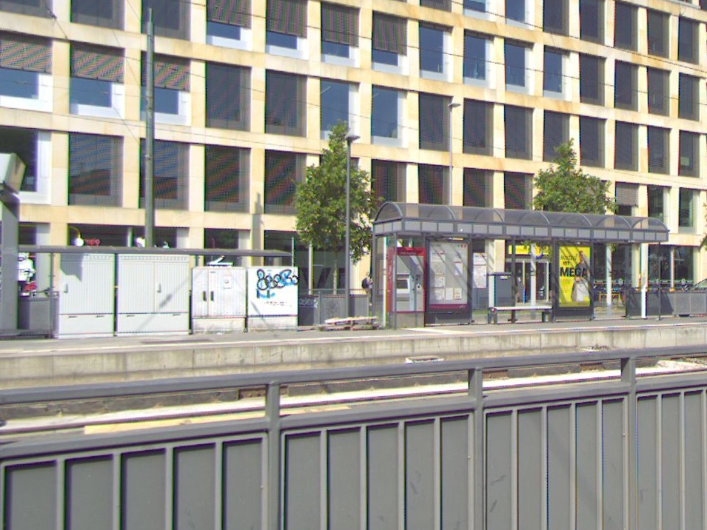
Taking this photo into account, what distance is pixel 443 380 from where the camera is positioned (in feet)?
38.1

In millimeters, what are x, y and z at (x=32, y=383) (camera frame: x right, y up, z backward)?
(-4352, -1571, -11076)

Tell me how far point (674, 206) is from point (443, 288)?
1284 inches

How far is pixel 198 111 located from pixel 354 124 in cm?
761

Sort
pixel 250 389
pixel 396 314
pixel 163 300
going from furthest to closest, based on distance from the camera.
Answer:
1. pixel 396 314
2. pixel 163 300
3. pixel 250 389

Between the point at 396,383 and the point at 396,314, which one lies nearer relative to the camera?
the point at 396,383

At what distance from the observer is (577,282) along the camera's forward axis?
67.9 ft

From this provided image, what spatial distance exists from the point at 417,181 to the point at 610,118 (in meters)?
14.2

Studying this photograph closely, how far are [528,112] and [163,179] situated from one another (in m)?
20.3

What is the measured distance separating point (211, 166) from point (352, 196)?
347 inches

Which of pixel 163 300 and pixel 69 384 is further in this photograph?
pixel 163 300

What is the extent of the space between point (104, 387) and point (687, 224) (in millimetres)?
43854

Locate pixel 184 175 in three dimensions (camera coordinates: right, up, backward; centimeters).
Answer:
(-746, 392, -3498)

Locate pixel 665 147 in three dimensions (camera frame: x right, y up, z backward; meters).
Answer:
(20.52, 7.50, -45.42)

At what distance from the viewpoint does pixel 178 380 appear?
11.7 metres

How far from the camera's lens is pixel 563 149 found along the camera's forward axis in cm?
3487

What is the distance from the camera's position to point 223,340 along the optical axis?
13.2 metres

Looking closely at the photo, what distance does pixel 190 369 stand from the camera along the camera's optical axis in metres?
12.8

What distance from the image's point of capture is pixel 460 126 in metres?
40.1

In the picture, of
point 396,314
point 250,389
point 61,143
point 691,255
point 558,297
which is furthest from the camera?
point 691,255

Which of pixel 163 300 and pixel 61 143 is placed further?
pixel 61 143

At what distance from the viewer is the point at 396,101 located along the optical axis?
1529 inches

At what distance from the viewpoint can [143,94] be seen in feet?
96.3
